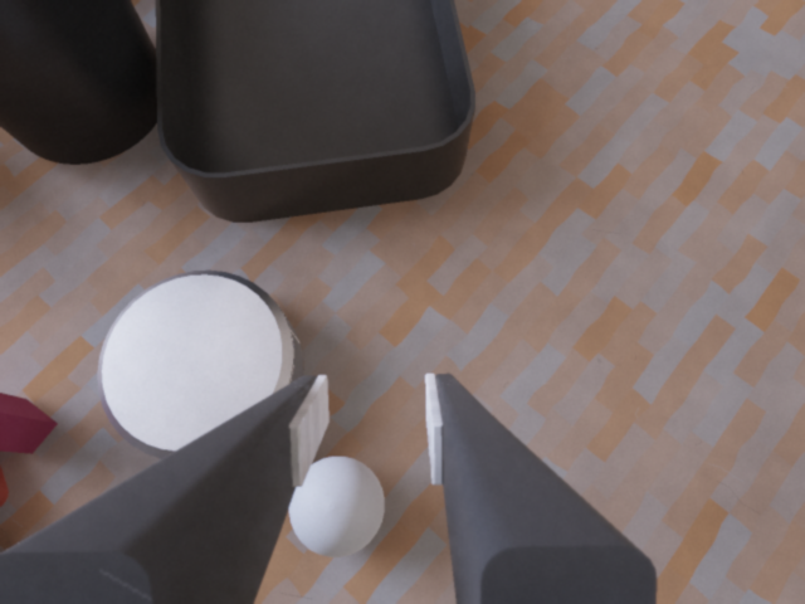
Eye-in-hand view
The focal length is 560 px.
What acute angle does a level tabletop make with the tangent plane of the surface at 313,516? About 24°.
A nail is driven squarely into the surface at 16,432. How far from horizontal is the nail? About 0°.
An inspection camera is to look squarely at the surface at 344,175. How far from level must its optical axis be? About 0°.
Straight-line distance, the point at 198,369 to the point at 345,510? About 0.086 m.
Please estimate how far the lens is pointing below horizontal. About 72°.
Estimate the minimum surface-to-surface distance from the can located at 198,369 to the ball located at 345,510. About 0.024 m.
